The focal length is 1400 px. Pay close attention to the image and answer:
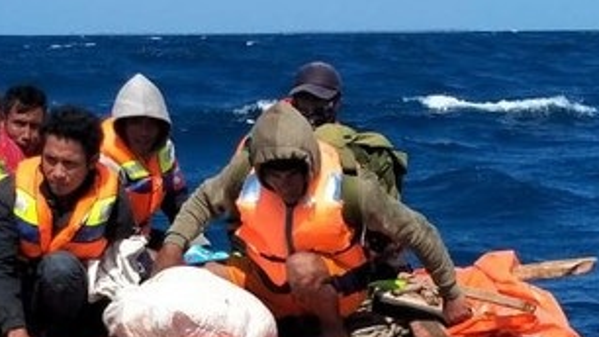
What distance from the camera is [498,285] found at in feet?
24.4

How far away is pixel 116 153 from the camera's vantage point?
6.79 metres

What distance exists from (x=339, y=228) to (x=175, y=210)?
1.36 metres

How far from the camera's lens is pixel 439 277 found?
625cm

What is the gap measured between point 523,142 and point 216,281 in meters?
14.5

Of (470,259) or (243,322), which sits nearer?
(243,322)

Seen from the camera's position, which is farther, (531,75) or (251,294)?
(531,75)

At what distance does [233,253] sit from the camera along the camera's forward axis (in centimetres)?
670

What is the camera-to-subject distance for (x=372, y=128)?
2145cm

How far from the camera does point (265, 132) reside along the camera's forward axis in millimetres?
5957

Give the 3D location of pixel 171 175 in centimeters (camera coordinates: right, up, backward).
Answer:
(-65, -4, -709)

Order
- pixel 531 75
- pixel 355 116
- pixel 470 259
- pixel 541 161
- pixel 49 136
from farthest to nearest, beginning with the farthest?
pixel 531 75 → pixel 355 116 → pixel 541 161 → pixel 470 259 → pixel 49 136

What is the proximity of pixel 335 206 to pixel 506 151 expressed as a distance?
13.2 metres

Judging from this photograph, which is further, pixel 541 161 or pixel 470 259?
pixel 541 161

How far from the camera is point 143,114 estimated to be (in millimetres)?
6674

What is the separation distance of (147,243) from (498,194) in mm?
8609

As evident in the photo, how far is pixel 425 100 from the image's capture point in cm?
2531

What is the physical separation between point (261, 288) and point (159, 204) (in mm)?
841

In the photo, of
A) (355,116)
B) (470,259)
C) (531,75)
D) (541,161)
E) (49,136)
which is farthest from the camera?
(531,75)

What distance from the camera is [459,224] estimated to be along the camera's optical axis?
13779 millimetres

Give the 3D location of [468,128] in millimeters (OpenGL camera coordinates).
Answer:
(2592, 612, -21496)

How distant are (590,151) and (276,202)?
13.5 meters

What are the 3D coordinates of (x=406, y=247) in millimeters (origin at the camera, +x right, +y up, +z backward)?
(475, -353, -6221)
